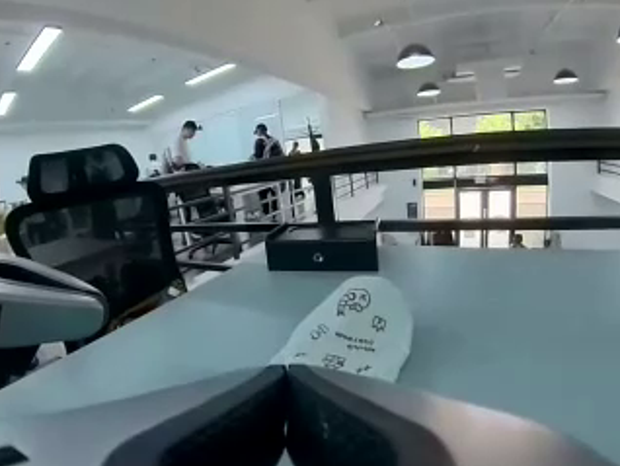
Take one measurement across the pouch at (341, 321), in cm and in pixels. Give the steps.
Actual size ≈ 13.8 cm
Opposite edges: (304, 316), (412, 333)
Size in pixels = √((412 − 304)² + (333 − 316)²) = 109 px
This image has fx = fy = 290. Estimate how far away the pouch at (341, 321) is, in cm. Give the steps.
Depth = focal length × actual size / size in pixels = 290 × 13.8 / 109 = 36.7 cm
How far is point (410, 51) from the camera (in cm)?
343.9
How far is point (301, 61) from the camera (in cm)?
388.4
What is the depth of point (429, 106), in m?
5.61
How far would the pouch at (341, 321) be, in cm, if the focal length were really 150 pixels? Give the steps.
Depth = focal length × actual size / size in pixels = 150 × 13.8 / 109 = 19.0 cm
